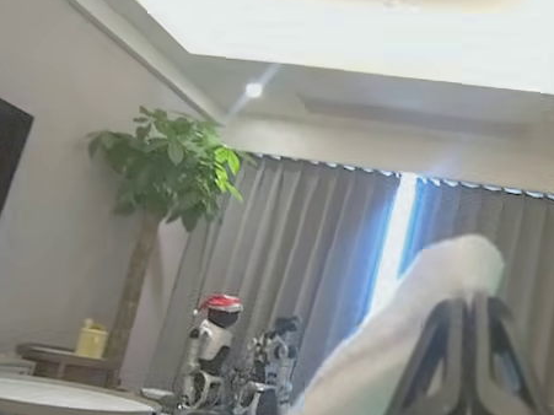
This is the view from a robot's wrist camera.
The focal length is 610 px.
the coffee table @ (33, 395) depth - 2.33 m.
the leafy plant @ (167, 163) depth - 3.82 m.
the spot at pixel (270, 128) depth - 4.69 m.
the spot at pixel (256, 205) depth - 4.61 m.
the spot at pixel (526, 47) depth - 2.91 m.
